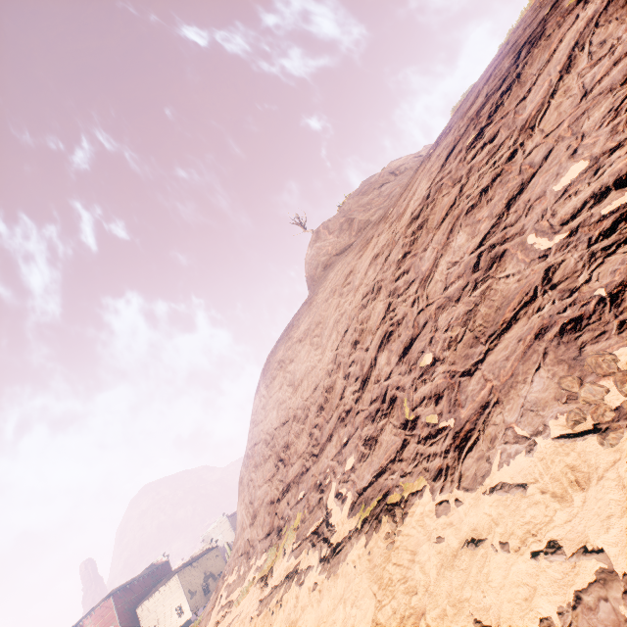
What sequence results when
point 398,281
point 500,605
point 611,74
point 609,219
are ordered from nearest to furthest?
point 500,605, point 609,219, point 611,74, point 398,281

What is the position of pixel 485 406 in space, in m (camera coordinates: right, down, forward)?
(1.77, 0.95, 3.22)

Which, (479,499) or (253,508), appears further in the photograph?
(253,508)

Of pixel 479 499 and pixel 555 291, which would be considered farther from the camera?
pixel 555 291

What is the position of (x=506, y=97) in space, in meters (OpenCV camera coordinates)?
(3.77, -4.23, 6.14)

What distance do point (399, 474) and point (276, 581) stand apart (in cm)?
438

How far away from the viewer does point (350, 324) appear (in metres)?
10.8

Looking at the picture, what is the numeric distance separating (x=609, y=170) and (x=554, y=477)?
9.73 feet

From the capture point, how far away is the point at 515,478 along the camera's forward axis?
233 centimetres

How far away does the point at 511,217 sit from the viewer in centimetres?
443

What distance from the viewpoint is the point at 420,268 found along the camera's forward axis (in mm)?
6879

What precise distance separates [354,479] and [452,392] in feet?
9.97

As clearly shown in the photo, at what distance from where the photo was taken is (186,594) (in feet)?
161

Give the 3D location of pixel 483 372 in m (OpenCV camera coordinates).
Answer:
(1.92, 0.67, 3.54)

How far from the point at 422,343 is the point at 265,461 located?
1128 centimetres

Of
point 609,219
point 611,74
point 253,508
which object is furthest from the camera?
point 253,508

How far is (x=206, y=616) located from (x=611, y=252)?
1604 cm

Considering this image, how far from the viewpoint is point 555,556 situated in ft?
5.46

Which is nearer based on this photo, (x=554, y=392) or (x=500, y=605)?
(x=500, y=605)

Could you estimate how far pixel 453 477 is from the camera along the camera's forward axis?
3.20m

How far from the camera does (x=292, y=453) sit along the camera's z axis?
1212 centimetres

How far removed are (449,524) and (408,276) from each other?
548 centimetres

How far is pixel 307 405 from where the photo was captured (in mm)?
12688
